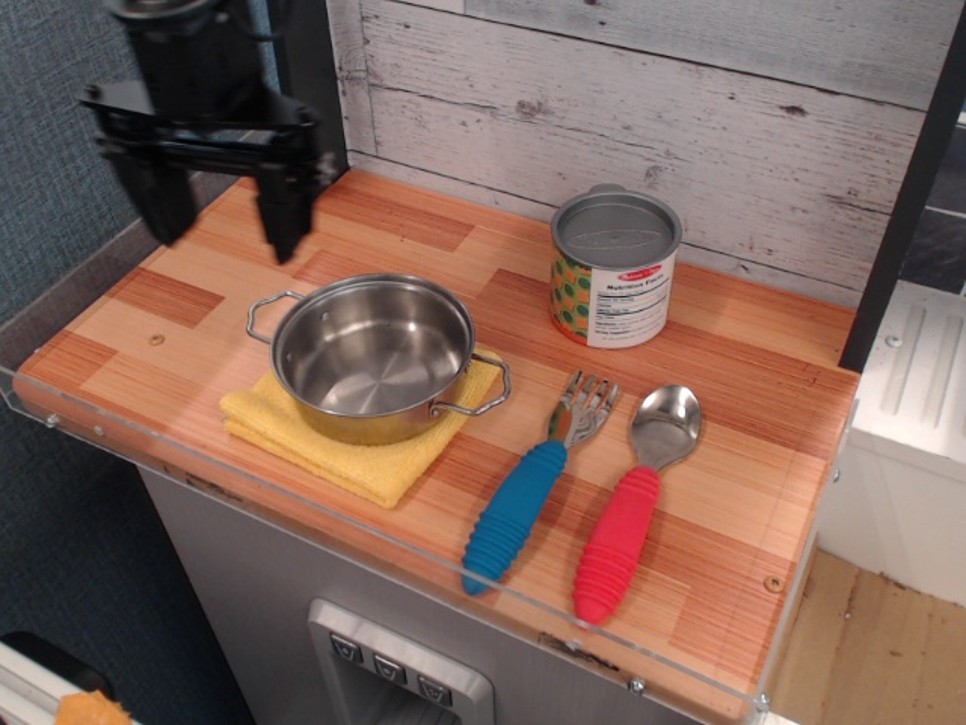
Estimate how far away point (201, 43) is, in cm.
33.0
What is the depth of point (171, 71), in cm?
33.8
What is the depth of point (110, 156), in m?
0.371
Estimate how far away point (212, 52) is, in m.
0.338
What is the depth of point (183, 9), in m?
0.317
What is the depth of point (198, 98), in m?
0.343
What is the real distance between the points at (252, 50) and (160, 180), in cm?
7.1
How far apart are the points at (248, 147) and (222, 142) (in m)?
0.012
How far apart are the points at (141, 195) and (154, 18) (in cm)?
8.9
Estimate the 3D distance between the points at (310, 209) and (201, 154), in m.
0.050
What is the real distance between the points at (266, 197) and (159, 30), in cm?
7.1
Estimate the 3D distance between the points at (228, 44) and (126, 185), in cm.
7.7
